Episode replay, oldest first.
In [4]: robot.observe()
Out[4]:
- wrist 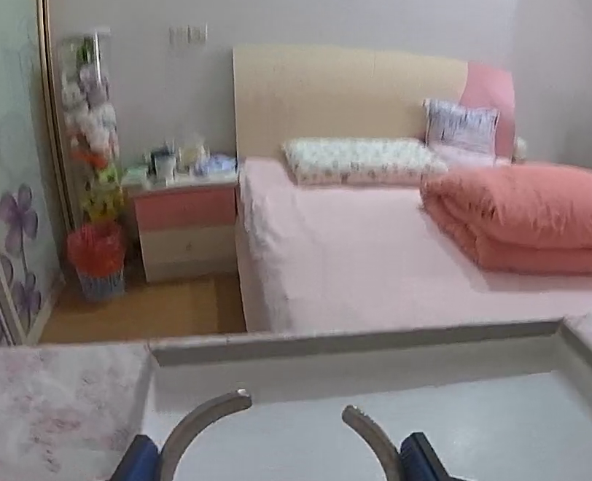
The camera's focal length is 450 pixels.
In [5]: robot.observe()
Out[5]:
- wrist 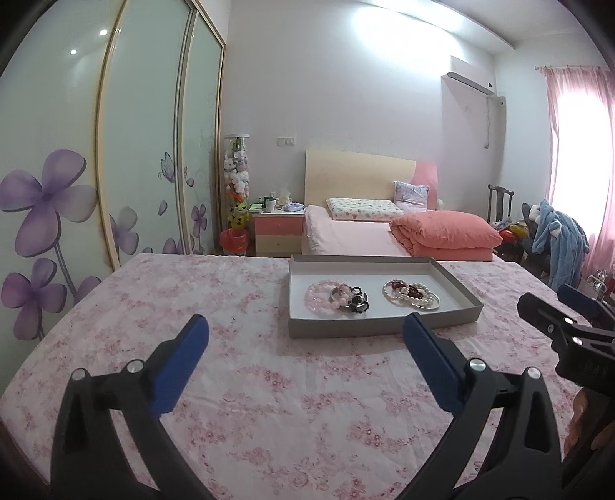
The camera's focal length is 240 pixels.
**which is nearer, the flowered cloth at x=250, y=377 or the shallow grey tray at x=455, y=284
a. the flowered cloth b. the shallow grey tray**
a

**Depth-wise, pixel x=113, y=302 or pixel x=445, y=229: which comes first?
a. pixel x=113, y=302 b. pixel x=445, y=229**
a

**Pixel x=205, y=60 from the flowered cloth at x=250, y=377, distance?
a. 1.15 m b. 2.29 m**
b

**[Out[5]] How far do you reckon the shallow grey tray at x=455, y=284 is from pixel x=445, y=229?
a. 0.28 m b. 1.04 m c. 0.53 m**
b

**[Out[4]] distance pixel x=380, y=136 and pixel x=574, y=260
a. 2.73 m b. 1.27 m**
b

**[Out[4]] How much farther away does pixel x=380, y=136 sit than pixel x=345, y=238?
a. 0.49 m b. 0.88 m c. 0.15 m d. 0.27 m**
b

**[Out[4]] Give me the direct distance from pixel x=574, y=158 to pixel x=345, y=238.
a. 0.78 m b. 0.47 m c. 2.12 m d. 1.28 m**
c

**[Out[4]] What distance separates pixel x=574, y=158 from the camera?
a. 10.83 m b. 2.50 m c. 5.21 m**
b

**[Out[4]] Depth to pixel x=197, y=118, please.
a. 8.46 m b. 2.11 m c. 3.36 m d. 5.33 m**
b

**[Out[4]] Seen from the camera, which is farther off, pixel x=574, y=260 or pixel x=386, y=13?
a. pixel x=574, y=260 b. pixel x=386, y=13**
b

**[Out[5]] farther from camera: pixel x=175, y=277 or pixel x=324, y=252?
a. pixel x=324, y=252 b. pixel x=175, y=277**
a

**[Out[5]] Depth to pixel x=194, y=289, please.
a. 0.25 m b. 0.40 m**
b

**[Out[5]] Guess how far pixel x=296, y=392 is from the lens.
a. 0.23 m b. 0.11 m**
a

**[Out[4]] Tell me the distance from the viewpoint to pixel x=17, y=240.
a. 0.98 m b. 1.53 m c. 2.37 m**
b

